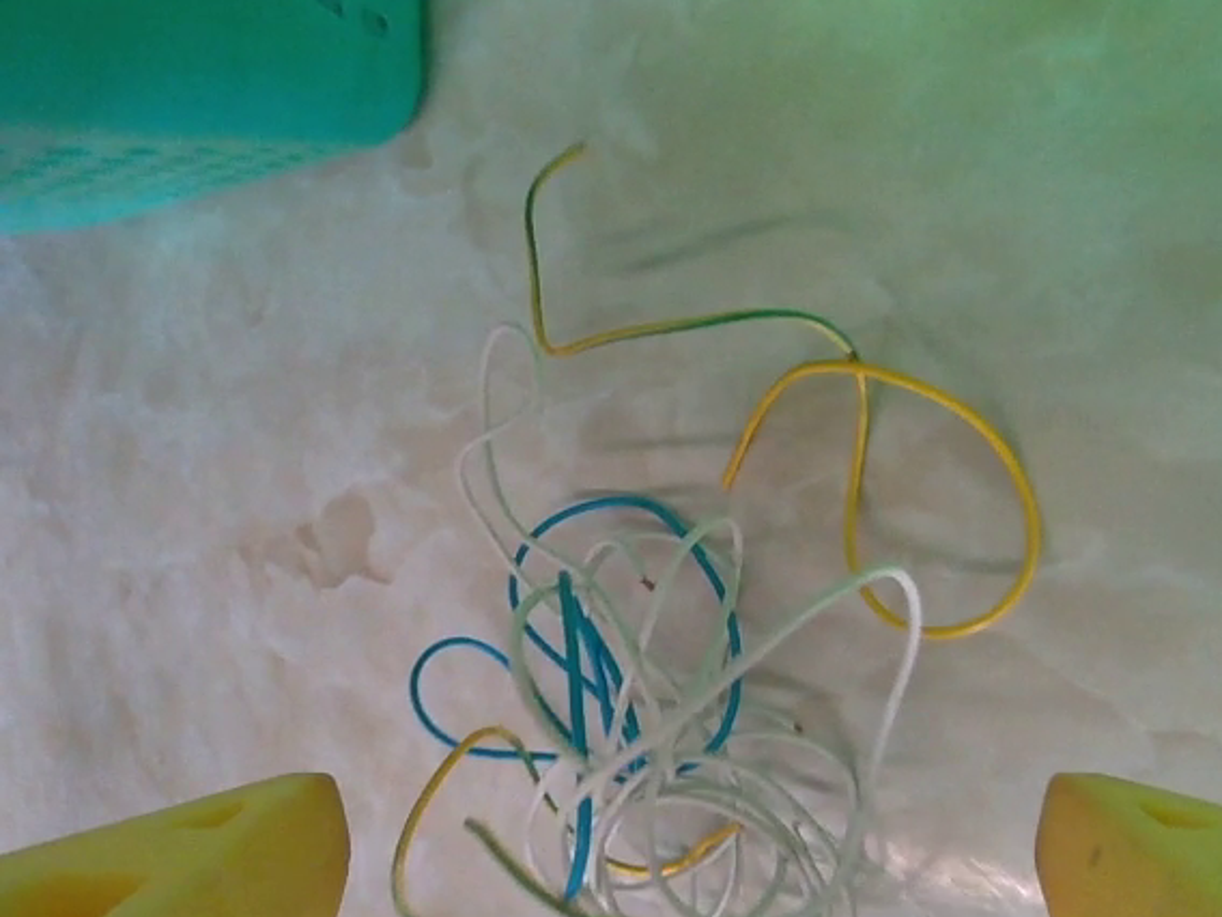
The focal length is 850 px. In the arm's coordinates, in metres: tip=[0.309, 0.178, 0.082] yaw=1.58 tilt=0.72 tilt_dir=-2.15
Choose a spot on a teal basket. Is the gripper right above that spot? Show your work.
Teal basket: pixel (155, 89)
Spot straight below the gripper: (921, 672)
Offset right in the image: about -0.113 m
Offset up in the image: about 0.103 m
Image right, in the arm's axes = (cos(yaw), sin(yaw)) = (cos(1.58), sin(1.58)) = (-0.009, 1.000)
Image up, in the arm's axes = (-sin(yaw), cos(yaw)) = (-1.000, -0.009)
Move = offset right * image right + offset up * image up = -0.113 * (-0.009, 1.000) + 0.103 * (-1.000, -0.009) = (-0.102, -0.114) m
Goal = tip + move = (0.309, 0.178) + (-0.102, -0.114) = (0.207, 0.064) m
Distance to move = sqrt((-0.102)^2 + (-0.114)^2) = 0.153 m
Lined up (within 0.02 m)? 0.153 >= 0.02, so no
